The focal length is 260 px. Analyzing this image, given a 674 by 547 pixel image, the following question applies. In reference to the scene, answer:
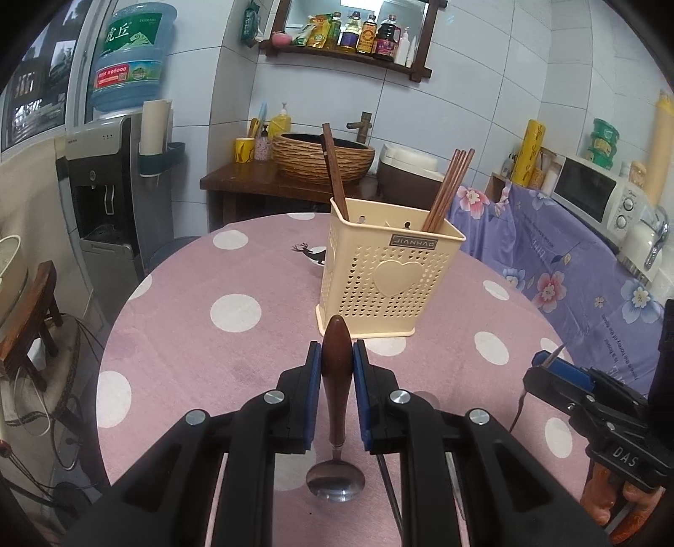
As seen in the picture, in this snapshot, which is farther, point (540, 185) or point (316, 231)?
point (540, 185)

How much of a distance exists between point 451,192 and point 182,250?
0.44 m

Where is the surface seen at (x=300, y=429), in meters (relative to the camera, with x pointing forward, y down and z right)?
(0.069, 0.045, -0.011)

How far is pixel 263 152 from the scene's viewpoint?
0.98 metres

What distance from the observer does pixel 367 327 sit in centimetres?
31.7

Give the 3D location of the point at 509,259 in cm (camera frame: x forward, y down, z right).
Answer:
(90.5, -9.5, 71.5)

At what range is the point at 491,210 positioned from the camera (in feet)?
2.62

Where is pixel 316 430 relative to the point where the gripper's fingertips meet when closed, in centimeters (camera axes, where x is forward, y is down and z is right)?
(8.5, 10.5, -1.9)

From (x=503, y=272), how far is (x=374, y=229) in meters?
0.94

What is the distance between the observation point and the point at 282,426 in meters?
0.07

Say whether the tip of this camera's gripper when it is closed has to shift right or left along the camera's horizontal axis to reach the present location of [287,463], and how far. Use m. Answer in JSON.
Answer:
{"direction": "left", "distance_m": 0.044}

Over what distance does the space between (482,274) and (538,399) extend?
338mm

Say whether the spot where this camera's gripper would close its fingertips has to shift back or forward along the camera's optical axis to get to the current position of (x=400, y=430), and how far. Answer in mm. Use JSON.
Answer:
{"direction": "back", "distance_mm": 62}

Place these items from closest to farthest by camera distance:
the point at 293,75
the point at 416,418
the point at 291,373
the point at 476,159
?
the point at 416,418
the point at 291,373
the point at 293,75
the point at 476,159

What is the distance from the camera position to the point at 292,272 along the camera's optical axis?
409 millimetres

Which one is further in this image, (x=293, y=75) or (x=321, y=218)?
(x=293, y=75)

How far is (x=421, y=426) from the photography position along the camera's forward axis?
64 millimetres

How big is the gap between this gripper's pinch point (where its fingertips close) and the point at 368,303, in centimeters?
16.4

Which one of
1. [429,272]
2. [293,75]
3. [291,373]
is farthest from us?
[293,75]

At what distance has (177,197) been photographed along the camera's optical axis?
82.6 centimetres

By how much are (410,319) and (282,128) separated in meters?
1.04

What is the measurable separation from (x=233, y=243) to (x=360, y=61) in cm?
102.0

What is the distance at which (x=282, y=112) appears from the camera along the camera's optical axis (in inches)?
37.45

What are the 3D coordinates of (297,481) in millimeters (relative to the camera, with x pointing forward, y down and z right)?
(170, 170, -34)

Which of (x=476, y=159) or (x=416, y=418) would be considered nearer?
(x=416, y=418)

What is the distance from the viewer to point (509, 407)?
0.850 ft

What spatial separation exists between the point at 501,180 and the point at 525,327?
1.02 metres
